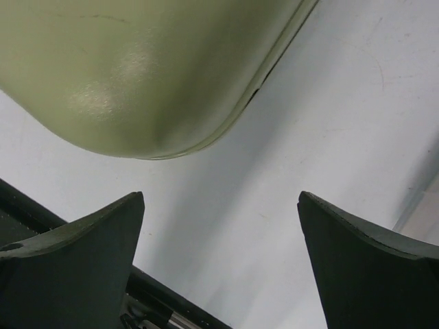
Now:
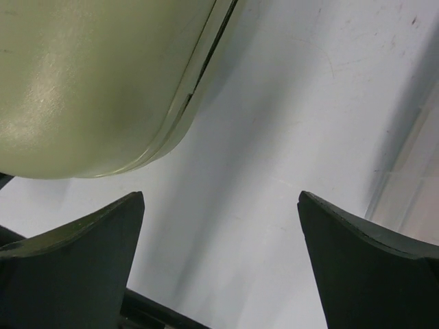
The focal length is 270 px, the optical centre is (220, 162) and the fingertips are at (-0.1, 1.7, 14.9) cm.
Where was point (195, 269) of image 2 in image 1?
[212, 260]
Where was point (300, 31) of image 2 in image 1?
[356, 37]
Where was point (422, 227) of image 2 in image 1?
out of view
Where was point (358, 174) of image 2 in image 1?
[391, 189]
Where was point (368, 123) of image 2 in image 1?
[410, 140]
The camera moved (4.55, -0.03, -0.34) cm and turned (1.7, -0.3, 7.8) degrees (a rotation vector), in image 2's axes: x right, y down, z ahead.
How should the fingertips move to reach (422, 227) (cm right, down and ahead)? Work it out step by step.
In image 1: out of view, so can't triangulate
Depth ≈ 22.9 cm
Right of the camera ≈ 17.5 cm
Down from the camera ≈ 5.7 cm
Offset = (right, down, depth) − fingertips = (17.5, 5.7, 22.9) − (-0.1, 1.7, 14.9) = (17.6, 4.0, 8.0) cm
Would closing now pinch that exact spot? no
